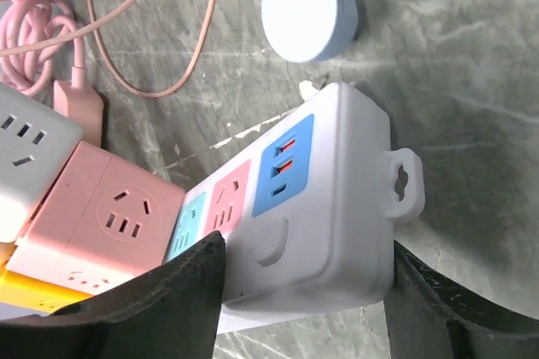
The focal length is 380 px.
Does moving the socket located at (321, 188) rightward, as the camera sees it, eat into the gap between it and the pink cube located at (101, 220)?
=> no
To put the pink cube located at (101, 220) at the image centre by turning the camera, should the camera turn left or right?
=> left
